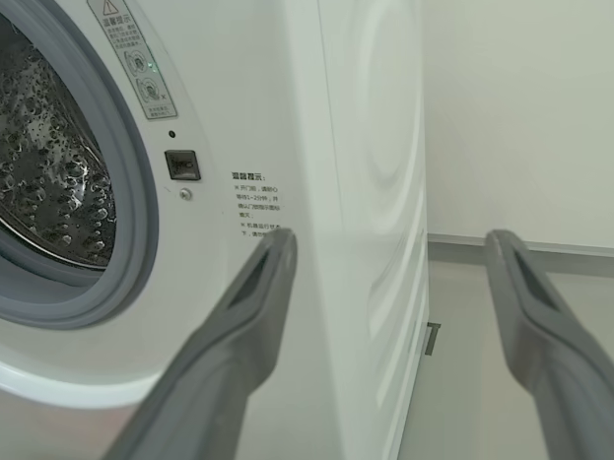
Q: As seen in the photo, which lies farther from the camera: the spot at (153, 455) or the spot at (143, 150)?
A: The farther one is the spot at (143, 150).
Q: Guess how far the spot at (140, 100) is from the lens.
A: 33.5 centimeters from the camera.
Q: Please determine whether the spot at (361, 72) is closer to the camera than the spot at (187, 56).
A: no
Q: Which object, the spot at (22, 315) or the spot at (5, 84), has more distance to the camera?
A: It's the spot at (5, 84).
